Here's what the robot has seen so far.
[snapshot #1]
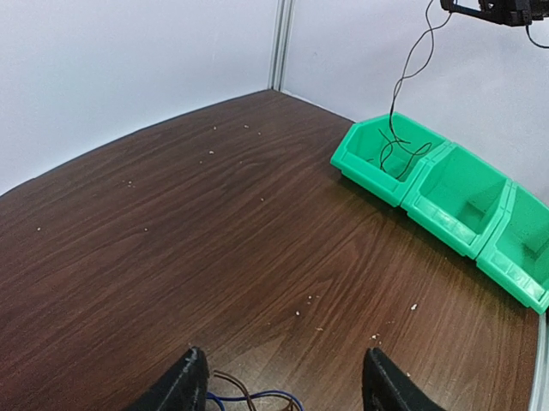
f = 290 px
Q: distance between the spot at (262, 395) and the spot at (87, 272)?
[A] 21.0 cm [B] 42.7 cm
A

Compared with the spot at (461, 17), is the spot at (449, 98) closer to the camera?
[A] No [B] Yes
A

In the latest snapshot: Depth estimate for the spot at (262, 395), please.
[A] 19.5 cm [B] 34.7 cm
A

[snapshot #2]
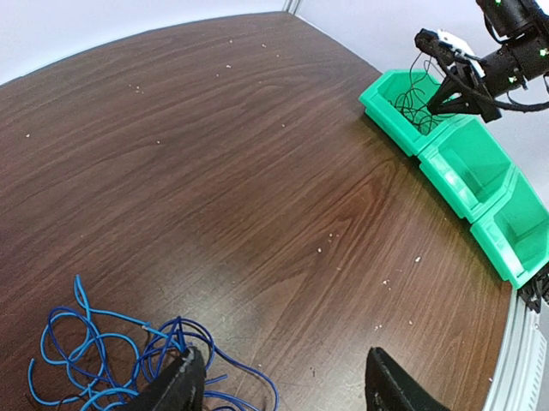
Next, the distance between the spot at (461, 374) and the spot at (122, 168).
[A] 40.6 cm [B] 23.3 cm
A

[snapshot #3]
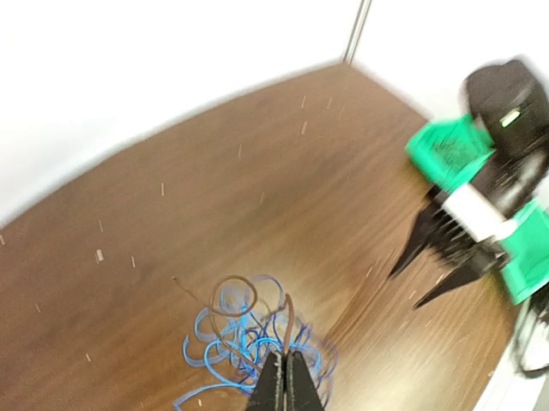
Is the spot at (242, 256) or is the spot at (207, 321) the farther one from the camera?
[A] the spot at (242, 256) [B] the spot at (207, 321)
A

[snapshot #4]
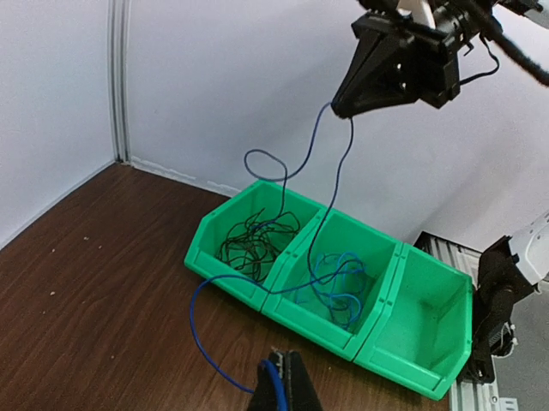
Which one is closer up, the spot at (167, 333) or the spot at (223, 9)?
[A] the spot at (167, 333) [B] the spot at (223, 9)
A

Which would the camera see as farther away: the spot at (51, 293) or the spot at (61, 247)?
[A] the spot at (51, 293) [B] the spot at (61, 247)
B

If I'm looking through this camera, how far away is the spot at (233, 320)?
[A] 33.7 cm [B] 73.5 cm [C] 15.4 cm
A

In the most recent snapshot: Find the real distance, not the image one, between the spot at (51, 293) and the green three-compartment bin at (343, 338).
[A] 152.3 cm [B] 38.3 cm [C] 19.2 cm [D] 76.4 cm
B

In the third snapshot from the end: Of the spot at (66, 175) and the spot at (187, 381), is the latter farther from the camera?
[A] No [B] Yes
A

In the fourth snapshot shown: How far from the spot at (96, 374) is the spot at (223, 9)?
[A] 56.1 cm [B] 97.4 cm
A

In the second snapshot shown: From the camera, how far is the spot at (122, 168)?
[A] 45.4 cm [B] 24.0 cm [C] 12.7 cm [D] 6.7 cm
B

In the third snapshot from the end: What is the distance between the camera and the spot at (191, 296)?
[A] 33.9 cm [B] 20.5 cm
B

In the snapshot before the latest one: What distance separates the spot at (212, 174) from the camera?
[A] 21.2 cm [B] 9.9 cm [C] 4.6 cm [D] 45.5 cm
D

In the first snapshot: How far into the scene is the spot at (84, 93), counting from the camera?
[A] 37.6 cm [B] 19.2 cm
A

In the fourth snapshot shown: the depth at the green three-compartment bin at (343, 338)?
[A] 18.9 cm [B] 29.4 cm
B

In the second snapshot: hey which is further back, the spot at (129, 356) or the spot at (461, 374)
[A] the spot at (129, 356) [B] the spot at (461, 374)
B

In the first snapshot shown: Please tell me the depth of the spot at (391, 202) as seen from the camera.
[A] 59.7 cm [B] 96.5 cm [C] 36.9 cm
C

